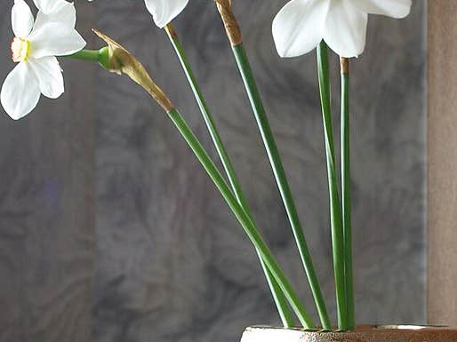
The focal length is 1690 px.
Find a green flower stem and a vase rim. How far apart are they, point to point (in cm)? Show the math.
Green flower stem: pixel (229, 171), depth ≈ 82.3 cm
Vase rim: pixel (359, 328), depth ≈ 79.8 cm
Difference across the image ≈ 9.8 cm
Depth difference = 82.3 - 79.8 = 2.5 cm
Straight-line distance = sqrt(difference across the image^2 + depth difference^2) = sqrt(9.8^2 + 2.5^2) = 10.1 cm
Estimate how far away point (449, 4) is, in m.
1.02
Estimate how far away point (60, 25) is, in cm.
80.2
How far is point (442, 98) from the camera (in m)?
1.02
